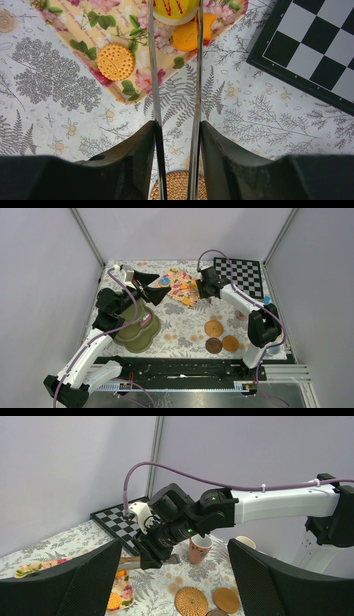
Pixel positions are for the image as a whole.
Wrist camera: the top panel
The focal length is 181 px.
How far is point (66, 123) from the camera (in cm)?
26.3
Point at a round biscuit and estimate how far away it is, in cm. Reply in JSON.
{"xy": [116, 61], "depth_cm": 23.3}
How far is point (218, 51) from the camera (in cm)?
24.7
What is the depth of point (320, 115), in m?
0.27
